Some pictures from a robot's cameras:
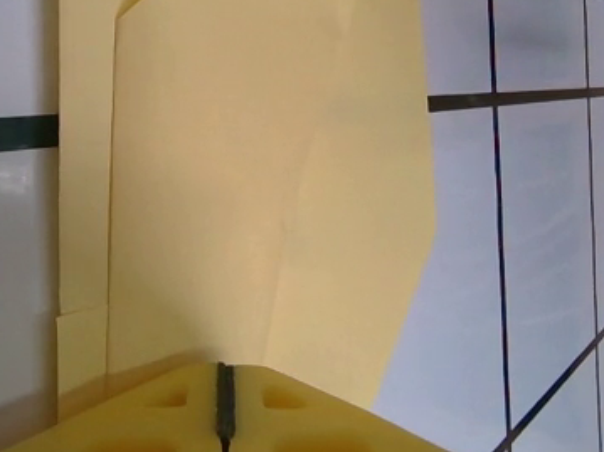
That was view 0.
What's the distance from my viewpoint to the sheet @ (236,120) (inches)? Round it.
4
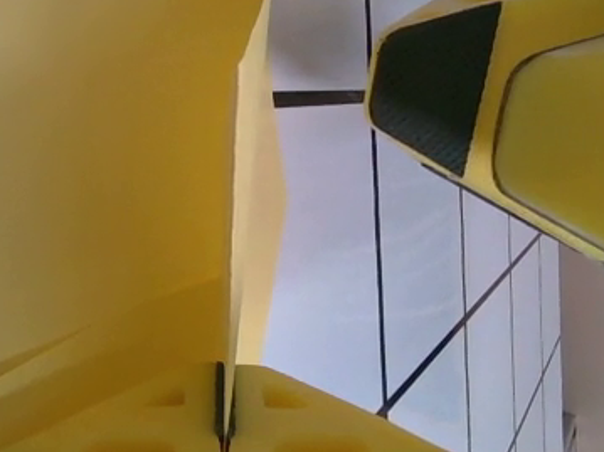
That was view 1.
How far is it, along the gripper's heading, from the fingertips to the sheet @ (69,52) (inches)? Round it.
1
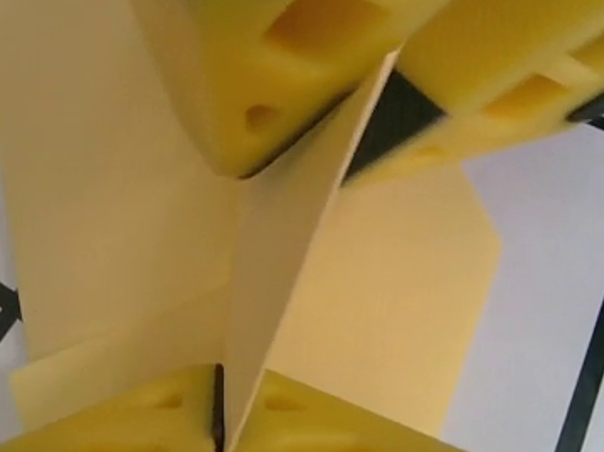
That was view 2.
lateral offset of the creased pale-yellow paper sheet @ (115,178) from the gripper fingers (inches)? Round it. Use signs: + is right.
-1
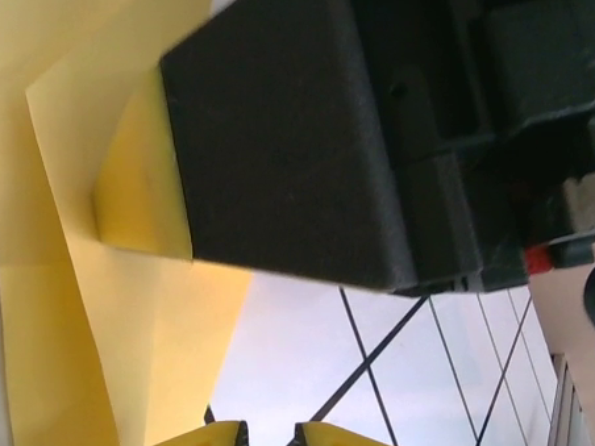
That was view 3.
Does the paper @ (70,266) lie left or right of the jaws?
left
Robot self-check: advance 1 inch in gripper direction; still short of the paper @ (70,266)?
Yes.
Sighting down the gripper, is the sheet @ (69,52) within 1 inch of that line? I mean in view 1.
No.
